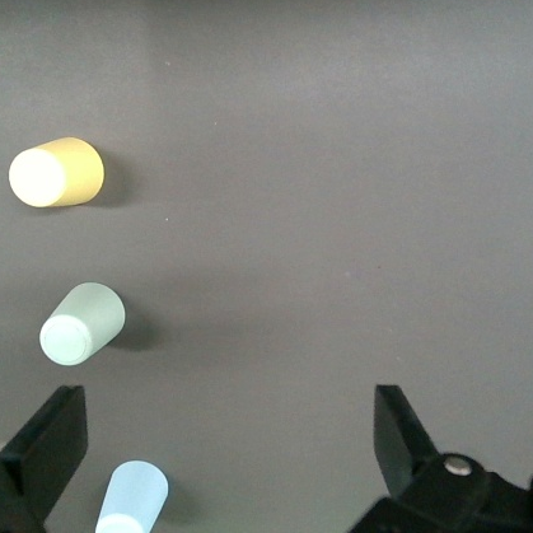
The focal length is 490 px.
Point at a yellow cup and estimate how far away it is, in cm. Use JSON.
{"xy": [59, 173], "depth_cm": 47.5}
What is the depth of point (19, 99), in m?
0.544
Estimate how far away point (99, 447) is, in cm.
62.8
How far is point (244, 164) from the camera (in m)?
0.550
